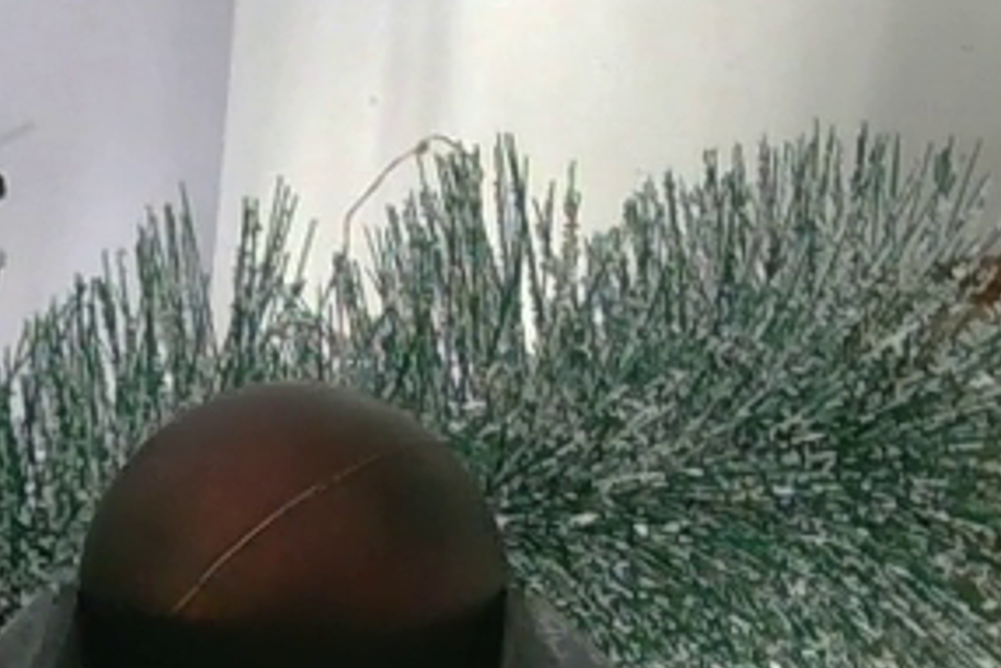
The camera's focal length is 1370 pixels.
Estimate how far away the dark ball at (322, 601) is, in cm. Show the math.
Actual size ~ 4.3 cm
Opposite edges: (82, 601), (502, 601)
Size in pixels = 502 - 82 = 420 px
Depth = focal length * actual size / size in pixels = 1370 * 4.3 / 420 = 14.0 cm
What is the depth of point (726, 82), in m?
0.394
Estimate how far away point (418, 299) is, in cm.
23.7
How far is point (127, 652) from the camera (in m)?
0.139
